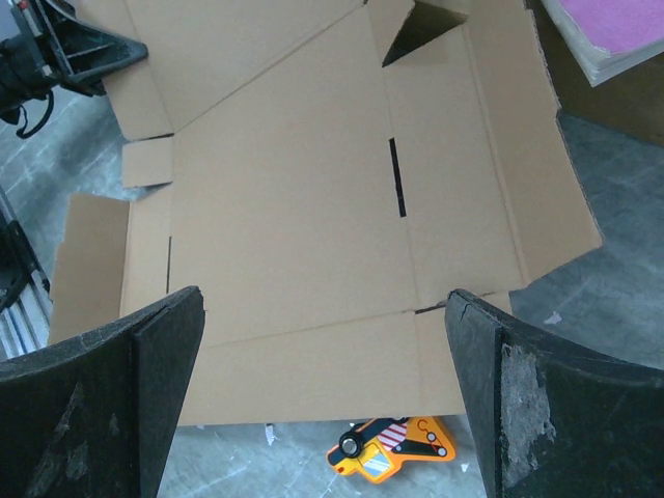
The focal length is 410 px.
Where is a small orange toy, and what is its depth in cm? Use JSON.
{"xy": [375, 450], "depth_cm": 25.7}
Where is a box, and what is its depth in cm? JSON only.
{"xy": [360, 168], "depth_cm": 29.2}
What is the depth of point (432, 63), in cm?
26.8
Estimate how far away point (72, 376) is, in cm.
7.7
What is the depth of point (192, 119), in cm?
42.9
